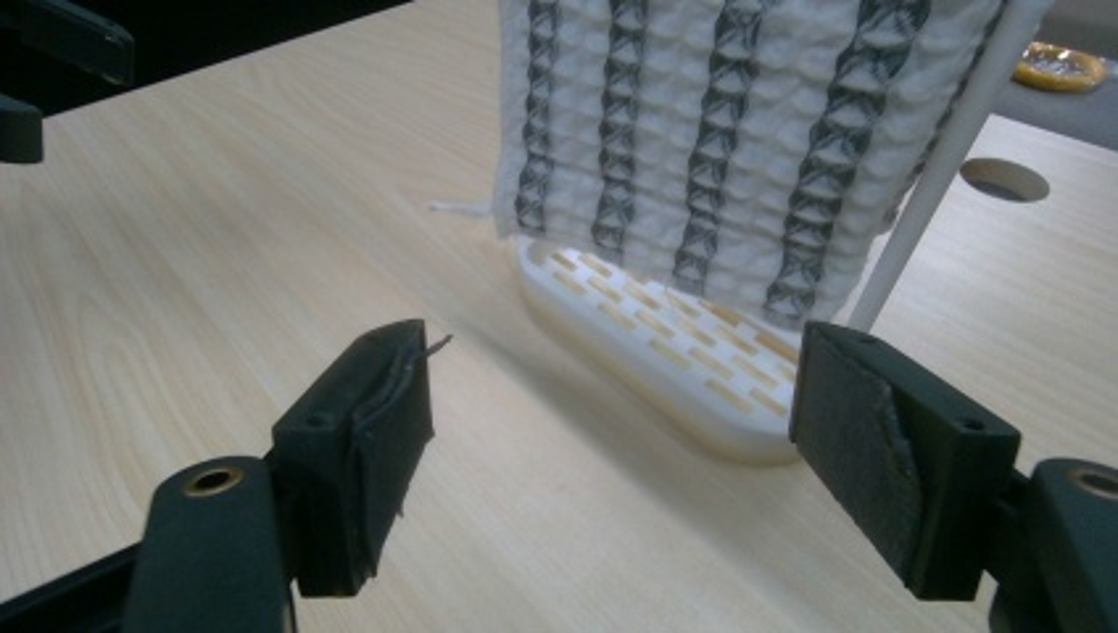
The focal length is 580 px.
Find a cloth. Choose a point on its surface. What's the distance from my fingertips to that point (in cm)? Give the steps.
Where the fingertips would meet: at (603, 349), depth ≈ 11.2 cm
Cloth: at (721, 125), depth ≈ 16.4 cm
Ahead = object depth − fingertip depth = 16.4 − 11.2 = 5.2 cm
Right of the fingertips ≈ 3.8 cm
Down from the fingertips ≈ -6.1 cm
Total distance = √(ahead² + right² + down²) = √(5.2² + 3.8² + (-6.1)²) = 8.9 cm
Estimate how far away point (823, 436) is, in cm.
9.2
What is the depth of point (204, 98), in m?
0.461
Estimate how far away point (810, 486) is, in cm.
22.2
